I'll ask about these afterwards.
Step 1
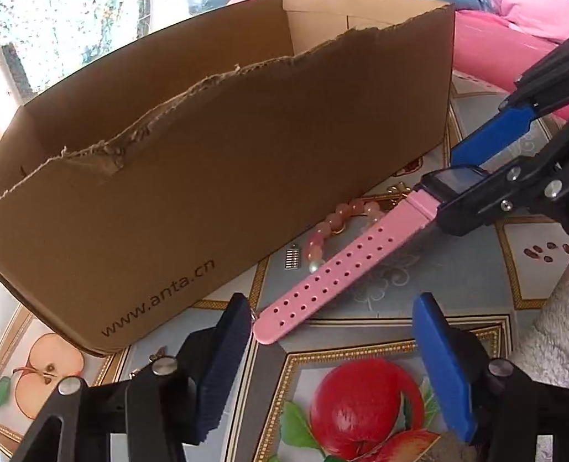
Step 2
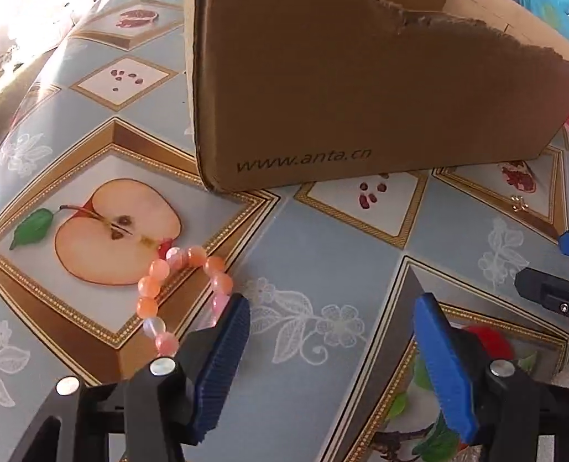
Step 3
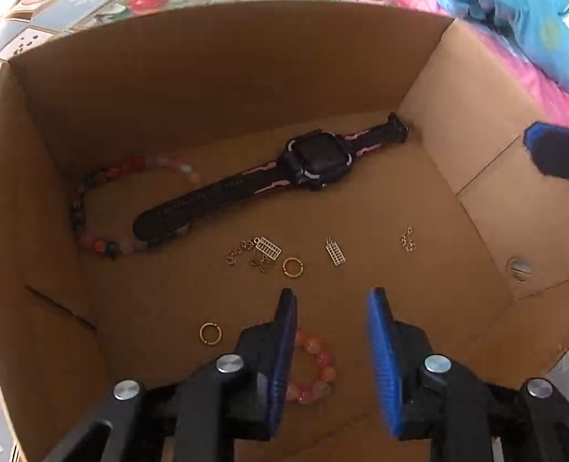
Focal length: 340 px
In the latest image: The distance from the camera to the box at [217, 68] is 18 cm.
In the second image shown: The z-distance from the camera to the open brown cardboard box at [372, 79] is 14 cm.
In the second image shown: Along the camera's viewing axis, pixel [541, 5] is 36 cm out.
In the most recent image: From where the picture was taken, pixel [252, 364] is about 8 cm away.
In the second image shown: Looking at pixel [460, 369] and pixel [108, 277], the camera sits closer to pixel [460, 369].
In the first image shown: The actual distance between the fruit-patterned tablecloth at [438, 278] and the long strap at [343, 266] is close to 6 cm.
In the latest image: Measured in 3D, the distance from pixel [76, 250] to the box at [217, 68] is 14 cm.
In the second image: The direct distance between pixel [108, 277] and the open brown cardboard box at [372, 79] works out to 15 cm.
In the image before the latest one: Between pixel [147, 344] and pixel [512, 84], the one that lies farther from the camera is pixel [512, 84].
